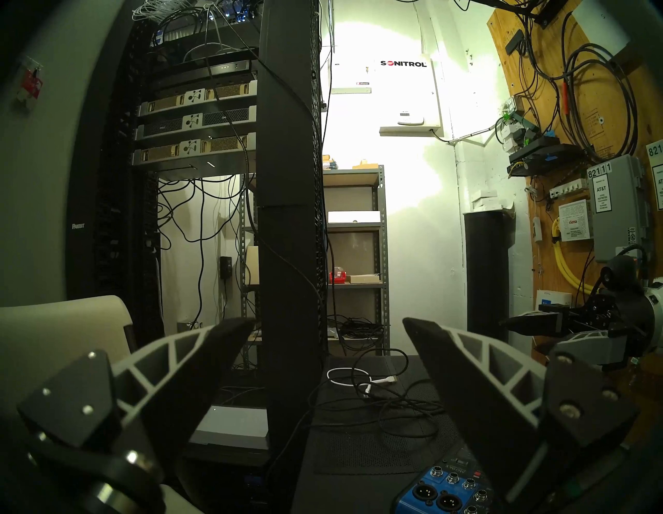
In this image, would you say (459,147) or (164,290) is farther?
(459,147)

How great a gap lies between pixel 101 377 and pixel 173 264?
1434 mm

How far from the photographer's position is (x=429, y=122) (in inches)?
71.52

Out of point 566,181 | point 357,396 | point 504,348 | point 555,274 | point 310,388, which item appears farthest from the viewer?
point 555,274

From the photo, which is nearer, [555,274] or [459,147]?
[555,274]

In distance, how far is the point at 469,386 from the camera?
70mm

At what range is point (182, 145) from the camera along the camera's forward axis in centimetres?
71.9

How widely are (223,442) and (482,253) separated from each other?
5.707ft

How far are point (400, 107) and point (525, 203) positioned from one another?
113.2 cm

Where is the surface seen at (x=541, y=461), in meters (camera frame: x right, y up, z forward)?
(0.046, -0.045, 0.039)

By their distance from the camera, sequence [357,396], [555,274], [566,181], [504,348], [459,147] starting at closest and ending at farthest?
1. [504,348]
2. [357,396]
3. [566,181]
4. [555,274]
5. [459,147]

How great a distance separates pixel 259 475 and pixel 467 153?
7.333 feet

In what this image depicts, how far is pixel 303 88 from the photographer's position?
1.939 ft

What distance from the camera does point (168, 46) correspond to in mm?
714

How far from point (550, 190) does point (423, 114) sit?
1.121 metres

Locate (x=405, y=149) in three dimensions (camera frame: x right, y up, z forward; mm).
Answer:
(584, 815, 1891)

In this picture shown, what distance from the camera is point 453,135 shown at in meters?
1.872

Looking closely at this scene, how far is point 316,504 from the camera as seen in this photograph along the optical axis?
0.224 metres

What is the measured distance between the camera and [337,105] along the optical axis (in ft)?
6.264

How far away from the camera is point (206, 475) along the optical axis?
2.142ft

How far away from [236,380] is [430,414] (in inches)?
44.01

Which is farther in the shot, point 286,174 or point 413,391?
point 286,174

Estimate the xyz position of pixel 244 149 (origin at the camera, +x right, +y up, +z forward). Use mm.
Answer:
(-258, 315, 726)
